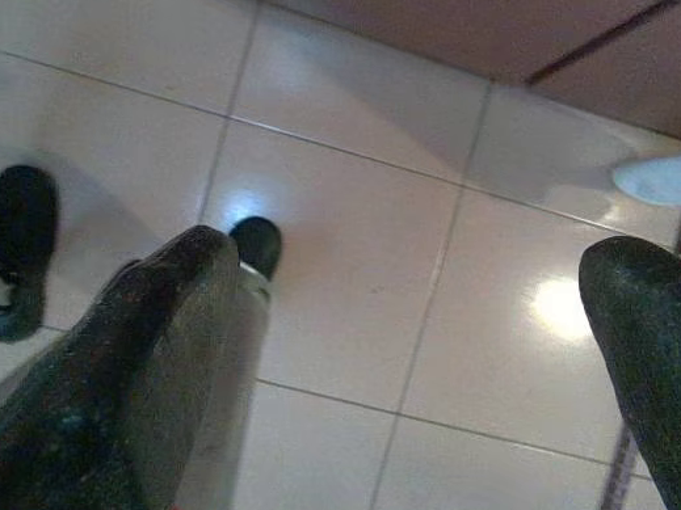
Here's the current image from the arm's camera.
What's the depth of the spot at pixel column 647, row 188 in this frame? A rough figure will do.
Approx. 25 inches.
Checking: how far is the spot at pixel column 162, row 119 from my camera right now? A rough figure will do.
Approx. 25 inches.
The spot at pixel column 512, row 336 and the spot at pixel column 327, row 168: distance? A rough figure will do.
Approx. 13 inches.
